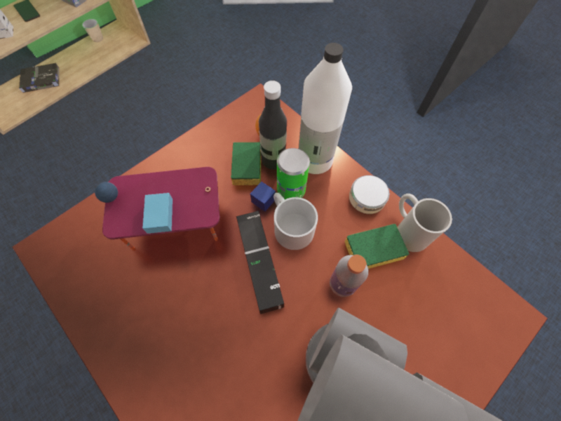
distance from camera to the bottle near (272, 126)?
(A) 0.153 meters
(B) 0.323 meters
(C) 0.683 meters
C
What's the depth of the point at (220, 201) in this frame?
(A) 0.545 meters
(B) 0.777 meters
B
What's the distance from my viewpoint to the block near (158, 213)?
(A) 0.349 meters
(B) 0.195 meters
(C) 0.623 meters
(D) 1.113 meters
C
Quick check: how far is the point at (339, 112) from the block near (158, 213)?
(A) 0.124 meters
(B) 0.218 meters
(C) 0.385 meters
C
